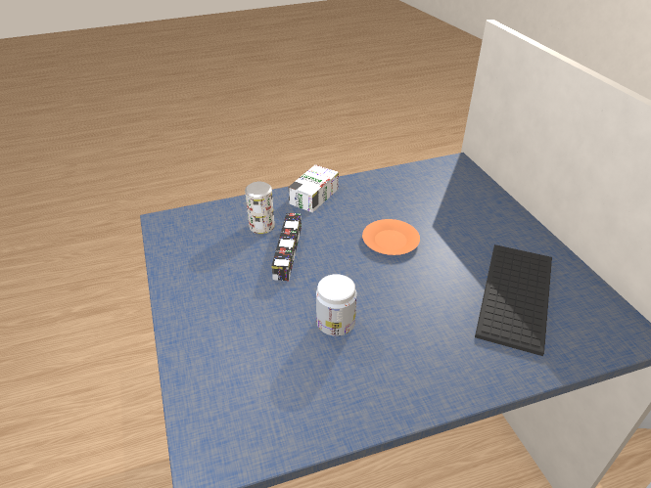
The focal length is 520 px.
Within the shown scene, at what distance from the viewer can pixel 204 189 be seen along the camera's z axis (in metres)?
2.785

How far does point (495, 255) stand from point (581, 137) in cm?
31.7

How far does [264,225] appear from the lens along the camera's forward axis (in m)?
1.311

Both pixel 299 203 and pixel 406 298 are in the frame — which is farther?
pixel 299 203

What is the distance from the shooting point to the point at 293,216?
131.2 centimetres

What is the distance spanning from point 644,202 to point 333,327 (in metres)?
0.661

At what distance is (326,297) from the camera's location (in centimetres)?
101.1

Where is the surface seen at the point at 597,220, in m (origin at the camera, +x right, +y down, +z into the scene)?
(0.601, -0.052, 1.186)

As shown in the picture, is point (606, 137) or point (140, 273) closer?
point (606, 137)

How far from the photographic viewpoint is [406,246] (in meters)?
1.279

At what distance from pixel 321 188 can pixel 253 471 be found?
0.763 meters

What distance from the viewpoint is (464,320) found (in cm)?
111.1

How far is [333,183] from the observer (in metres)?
1.447

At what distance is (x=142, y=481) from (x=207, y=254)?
2.632 ft

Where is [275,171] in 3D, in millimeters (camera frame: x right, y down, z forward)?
(-280, -405, 2919)

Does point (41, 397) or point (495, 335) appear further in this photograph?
point (41, 397)

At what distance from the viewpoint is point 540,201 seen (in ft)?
4.435

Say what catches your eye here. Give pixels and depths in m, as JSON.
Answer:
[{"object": "plate", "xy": [391, 237], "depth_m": 1.317}, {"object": "can", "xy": [259, 207], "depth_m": 1.274}, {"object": "box", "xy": [313, 188], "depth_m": 1.390}]
